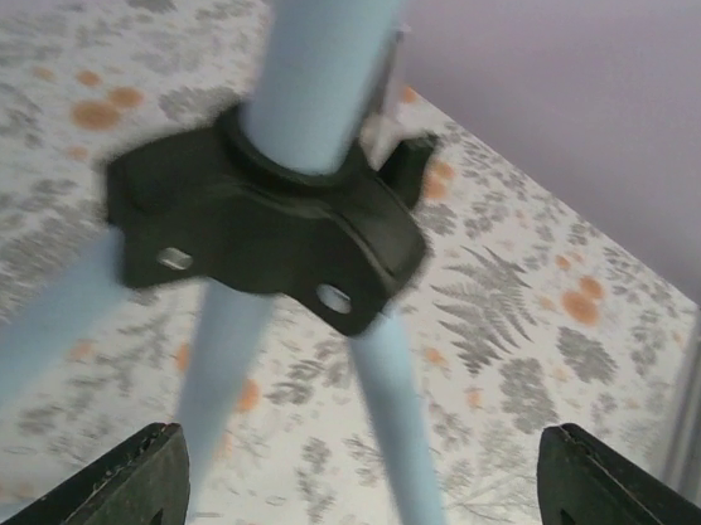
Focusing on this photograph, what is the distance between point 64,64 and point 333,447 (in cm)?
42.5

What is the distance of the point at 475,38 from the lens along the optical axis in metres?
0.68

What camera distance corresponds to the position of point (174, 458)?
0.09 metres

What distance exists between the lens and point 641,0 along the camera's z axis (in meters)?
0.56

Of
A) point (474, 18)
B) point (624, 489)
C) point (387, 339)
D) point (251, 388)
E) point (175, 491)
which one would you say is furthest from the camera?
point (474, 18)

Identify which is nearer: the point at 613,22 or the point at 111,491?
the point at 111,491

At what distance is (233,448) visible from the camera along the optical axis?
0.34 metres

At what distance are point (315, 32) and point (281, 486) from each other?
0.996 feet

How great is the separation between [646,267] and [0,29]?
0.72m

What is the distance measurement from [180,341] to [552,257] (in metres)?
0.39

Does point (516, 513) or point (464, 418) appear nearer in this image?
point (516, 513)

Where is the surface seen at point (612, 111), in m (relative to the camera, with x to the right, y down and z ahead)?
(0.307, -0.177, 0.632)

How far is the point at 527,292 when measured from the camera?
0.52 metres

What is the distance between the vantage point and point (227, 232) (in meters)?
0.10

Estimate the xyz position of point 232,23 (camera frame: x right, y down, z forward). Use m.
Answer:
(-0.143, -0.290, 0.657)

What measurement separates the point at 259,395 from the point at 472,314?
0.685 ft

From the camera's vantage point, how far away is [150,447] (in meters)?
0.08

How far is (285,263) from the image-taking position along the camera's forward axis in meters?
0.11

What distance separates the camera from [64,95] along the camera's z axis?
0.48 m

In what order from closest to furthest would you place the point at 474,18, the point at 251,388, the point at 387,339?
the point at 387,339 < the point at 251,388 < the point at 474,18

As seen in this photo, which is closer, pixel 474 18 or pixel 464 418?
pixel 464 418

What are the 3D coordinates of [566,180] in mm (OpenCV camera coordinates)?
(280, -106, 701)

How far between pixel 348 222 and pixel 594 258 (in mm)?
568
